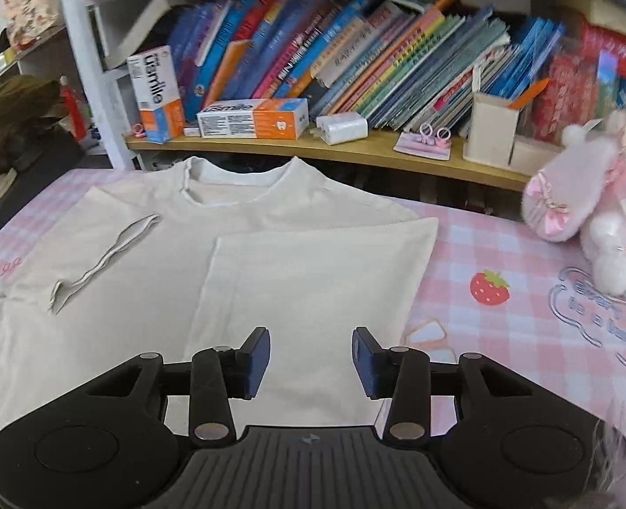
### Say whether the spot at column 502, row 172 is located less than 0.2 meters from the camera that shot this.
no

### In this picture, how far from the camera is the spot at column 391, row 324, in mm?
About 241 millimeters from the camera.

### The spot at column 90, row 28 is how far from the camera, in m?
Looks like 0.327 meters.

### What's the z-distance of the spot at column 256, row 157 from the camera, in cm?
45.6 centimeters, roughly.

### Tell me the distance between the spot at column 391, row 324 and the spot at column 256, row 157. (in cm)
Approximately 31.9 centimeters.

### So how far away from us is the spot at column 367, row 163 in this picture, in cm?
The spot at column 367, row 163 sits about 36.7 centimeters away.

